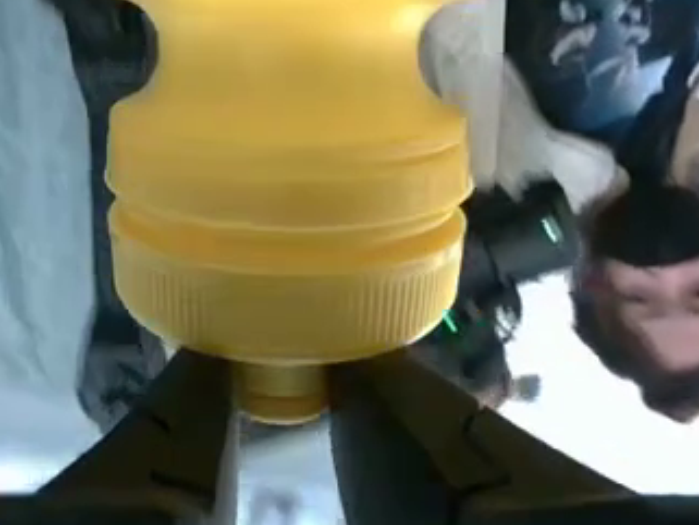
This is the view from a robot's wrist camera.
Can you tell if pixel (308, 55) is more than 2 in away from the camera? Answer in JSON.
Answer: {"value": true}
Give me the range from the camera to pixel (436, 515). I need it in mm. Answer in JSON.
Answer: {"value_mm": 67}
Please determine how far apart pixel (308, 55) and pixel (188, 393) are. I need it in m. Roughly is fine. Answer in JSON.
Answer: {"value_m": 0.04}
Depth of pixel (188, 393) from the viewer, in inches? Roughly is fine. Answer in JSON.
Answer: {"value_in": 3}
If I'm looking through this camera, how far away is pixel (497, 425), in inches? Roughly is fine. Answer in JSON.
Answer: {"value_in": 3}
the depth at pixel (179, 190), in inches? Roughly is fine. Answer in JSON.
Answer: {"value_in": 3}
